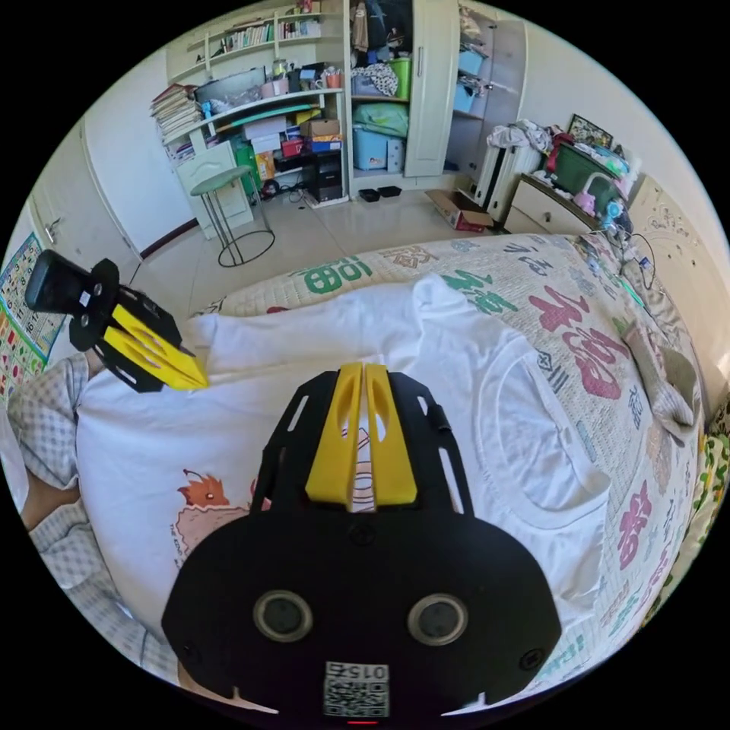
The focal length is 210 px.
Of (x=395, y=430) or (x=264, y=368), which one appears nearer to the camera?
(x=395, y=430)

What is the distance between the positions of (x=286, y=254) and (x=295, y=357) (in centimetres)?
120.5

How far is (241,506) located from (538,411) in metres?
0.312

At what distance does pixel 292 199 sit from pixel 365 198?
67.8 cm

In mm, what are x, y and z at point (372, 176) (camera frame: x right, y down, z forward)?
(73, -1637, 1377)

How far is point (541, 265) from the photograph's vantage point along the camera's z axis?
13.00 inches

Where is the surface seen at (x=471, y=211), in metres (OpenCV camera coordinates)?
(0.737, -1.081, 1.118)

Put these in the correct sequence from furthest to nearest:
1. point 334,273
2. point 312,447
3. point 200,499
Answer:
point 334,273 > point 200,499 > point 312,447

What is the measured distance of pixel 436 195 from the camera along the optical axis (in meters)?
1.241

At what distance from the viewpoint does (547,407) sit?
0.183m

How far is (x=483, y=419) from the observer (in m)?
0.183

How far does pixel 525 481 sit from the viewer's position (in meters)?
0.151

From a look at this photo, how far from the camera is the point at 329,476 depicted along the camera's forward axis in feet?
0.206

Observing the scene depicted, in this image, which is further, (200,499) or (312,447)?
(200,499)

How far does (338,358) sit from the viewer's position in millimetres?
219

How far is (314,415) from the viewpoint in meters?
0.084

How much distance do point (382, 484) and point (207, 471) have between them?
8.02 inches

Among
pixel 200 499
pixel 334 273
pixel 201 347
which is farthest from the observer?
pixel 334 273

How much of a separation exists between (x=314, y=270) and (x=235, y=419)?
230mm

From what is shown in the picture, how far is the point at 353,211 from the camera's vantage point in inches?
53.42

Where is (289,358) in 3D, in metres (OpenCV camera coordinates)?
(-0.080, -0.011, 0.218)

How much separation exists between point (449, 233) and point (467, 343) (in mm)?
1428

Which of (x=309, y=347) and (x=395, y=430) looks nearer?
(x=395, y=430)
